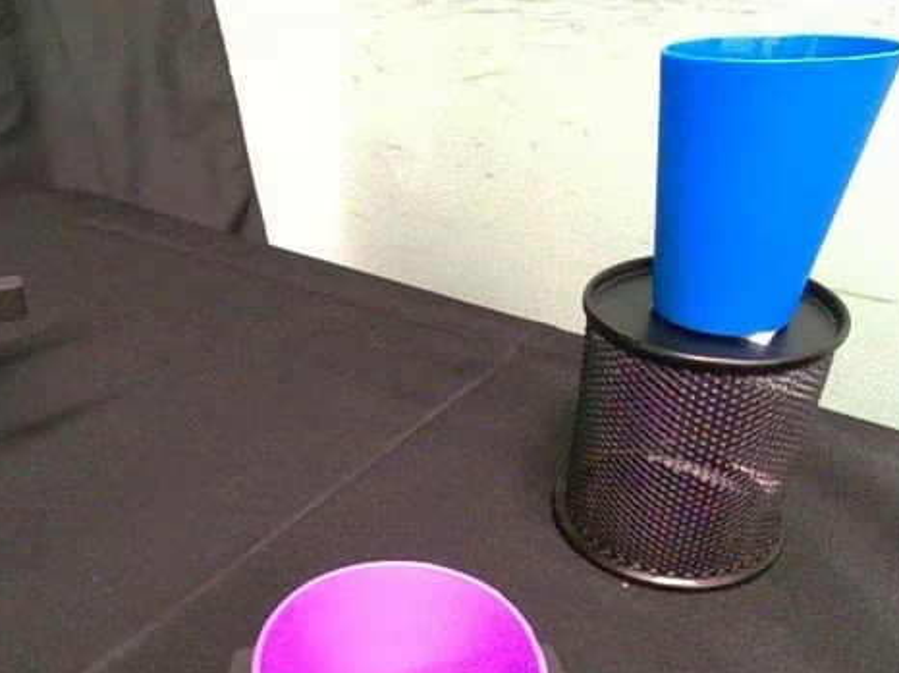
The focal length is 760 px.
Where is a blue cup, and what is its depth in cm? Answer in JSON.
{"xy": [766, 116], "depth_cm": 20.1}
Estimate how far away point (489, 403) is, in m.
0.396
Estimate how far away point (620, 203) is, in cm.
68.2
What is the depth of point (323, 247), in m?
1.009
